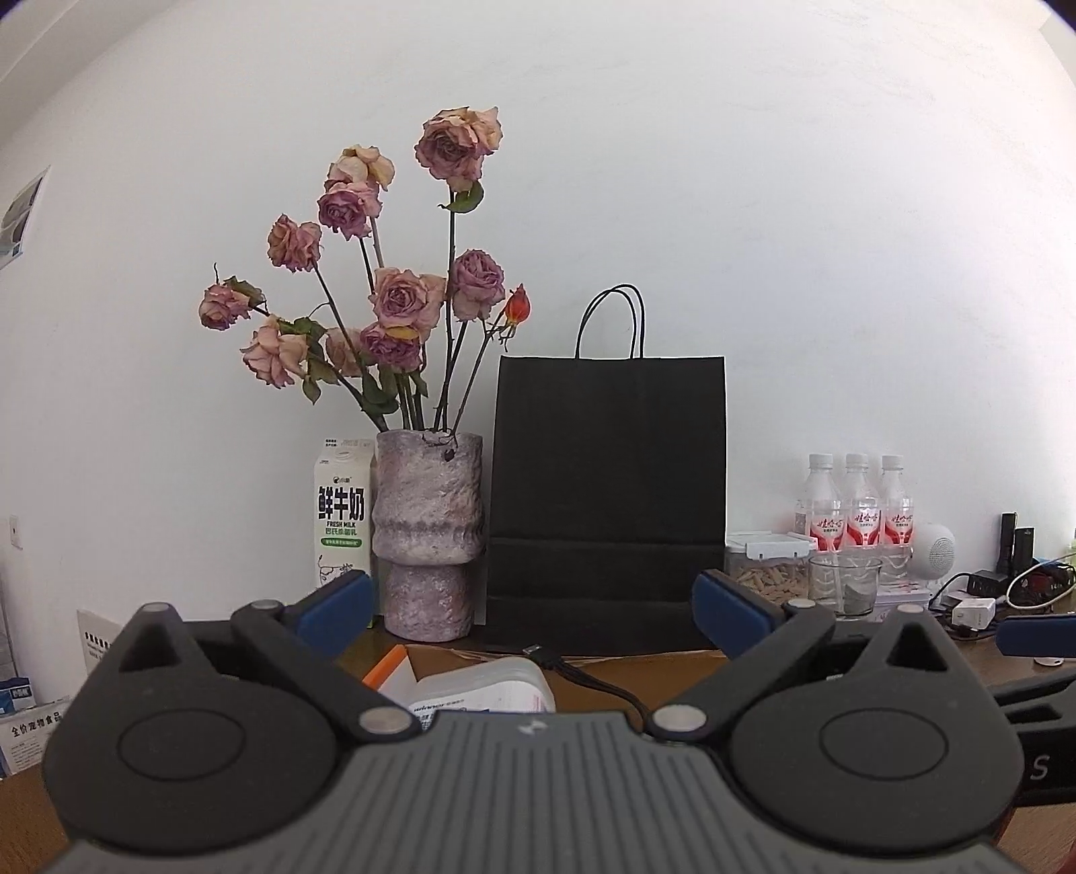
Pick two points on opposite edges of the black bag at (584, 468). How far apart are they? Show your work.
True size ≈ 24.5 cm
Edge pixels: (493, 463), (724, 477)
Apparent size = sqrt((724 - 493)^2 + (477 - 463)^2) = 231 px
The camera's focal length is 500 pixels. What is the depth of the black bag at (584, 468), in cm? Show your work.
Depth = focal length * true size / apparent size = 500 * 24.5 / 231 = 53.0 cm
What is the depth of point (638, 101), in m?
0.65
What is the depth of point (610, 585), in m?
0.51
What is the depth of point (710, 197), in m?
0.63
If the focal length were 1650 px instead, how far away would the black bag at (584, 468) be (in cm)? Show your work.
Depth = focal length * true size / apparent size = 1650 * 24.5 / 231 = 175.0 cm
